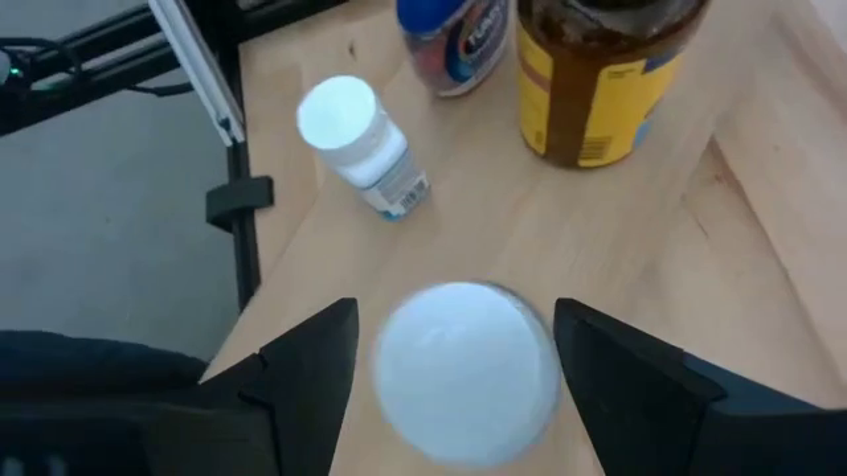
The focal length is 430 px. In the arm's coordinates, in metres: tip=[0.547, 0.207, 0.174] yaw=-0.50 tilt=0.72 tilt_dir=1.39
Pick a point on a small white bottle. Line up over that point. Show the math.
Small white bottle: pixel (346, 124)
Spot straight below the gripper: (510, 356)
Gap right in the picture ≈ -0.059 m
Gap up in the picture ≈ 0.094 m
Picture right, in the arm's axes = (cos(yaw), sin(yaw)) = (cos(-0.50), sin(-0.50)) = (0.878, -0.479)
Picture up, in the arm's axes = (-sin(yaw), cos(yaw)) = (0.479, 0.878)
Move = gap right × picture right + gap up × picture up = -0.059 × (0.878, -0.479) + 0.094 × (0.479, 0.878) = (-0.007, 0.111) m
Goal = tip + move = (0.547, 0.207) + (-0.007, 0.111) = (0.540, 0.318) m
Length of the move = √((-0.007)² + 0.111²) = 0.111 m
Lined up before moving (within 0.02 m)? 0.111 ≥ 0.02, so no
